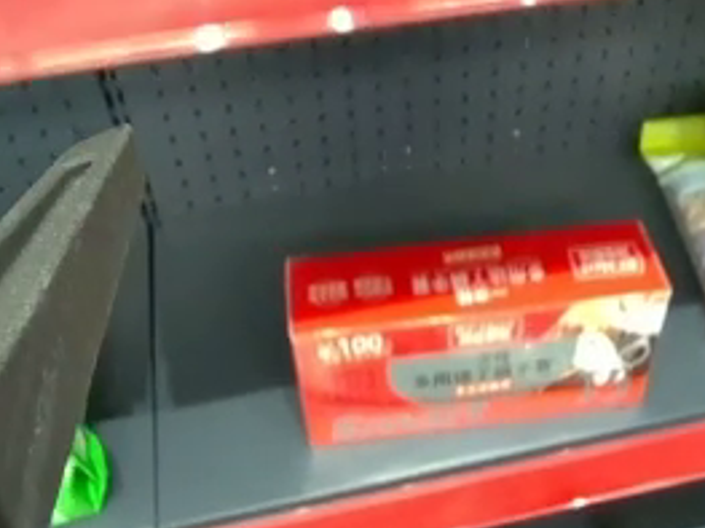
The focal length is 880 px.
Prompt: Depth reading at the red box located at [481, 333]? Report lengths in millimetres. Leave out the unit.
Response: 551

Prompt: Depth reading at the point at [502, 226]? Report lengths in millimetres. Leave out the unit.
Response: 762

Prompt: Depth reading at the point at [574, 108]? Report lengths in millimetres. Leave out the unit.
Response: 776

